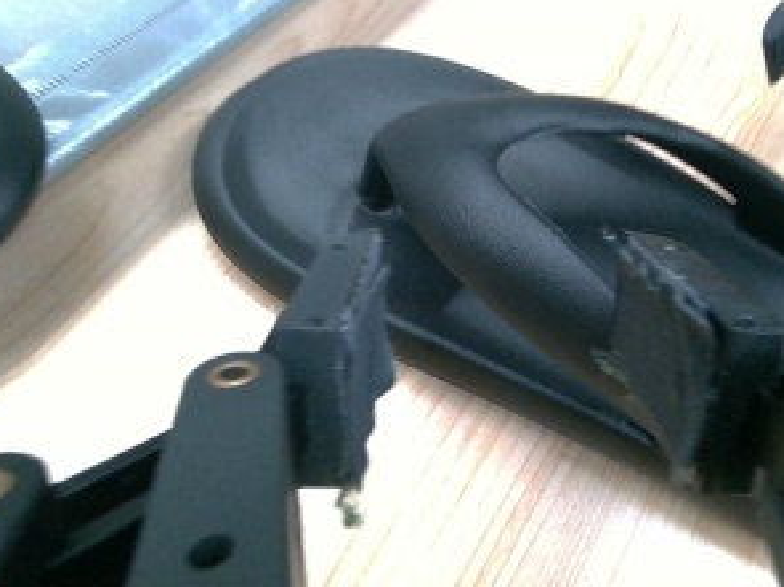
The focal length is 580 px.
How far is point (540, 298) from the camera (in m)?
0.122
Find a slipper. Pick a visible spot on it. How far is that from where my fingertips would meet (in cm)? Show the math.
Where the fingertips would meet: pixel (495, 278), depth ≈ 11.2 cm
Slipper: pixel (407, 166), depth ≈ 14.5 cm
Forward = object depth - fingertip depth = 14.5 - 11.2 = 3.3 cm
Right of the fingertips ≈ -1.9 cm
Down from the fingertips ≈ -2.8 cm
Straight-line distance = √(forward² + right² + down²) = √(3.3² + (-1.9)² + (-2.8)²) = 4.7 cm
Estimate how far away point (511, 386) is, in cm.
17.1
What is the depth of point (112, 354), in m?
0.165
